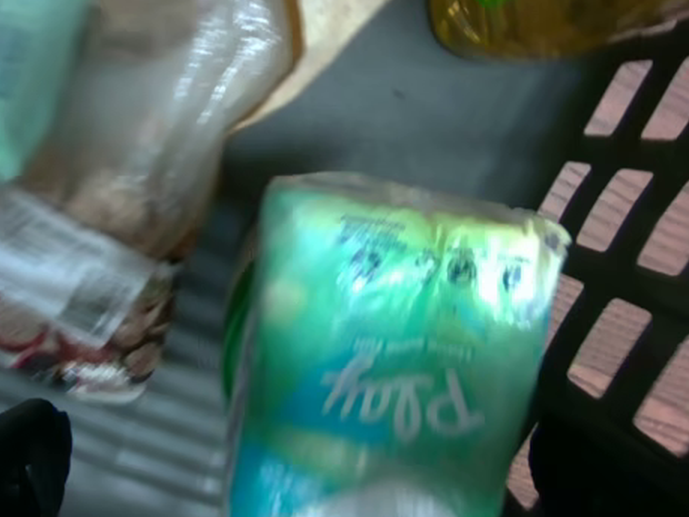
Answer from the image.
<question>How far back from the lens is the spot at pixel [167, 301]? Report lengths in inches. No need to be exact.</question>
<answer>7 inches</answer>
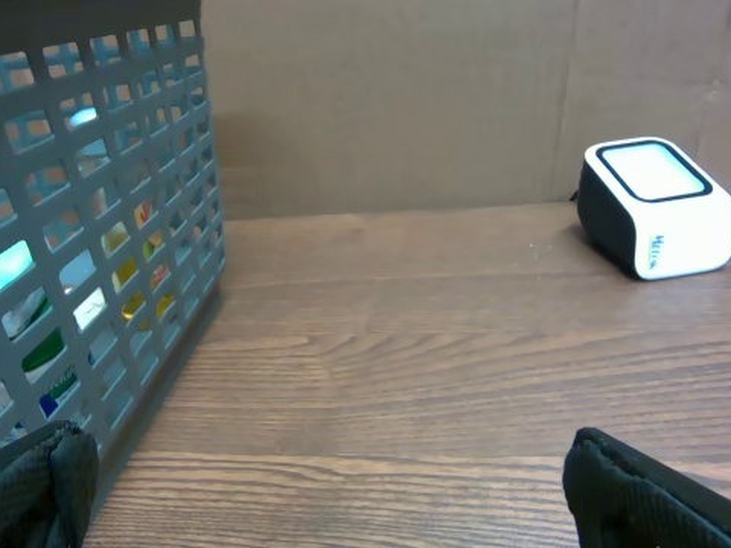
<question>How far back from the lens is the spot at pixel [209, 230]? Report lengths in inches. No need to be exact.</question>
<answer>16 inches</answer>
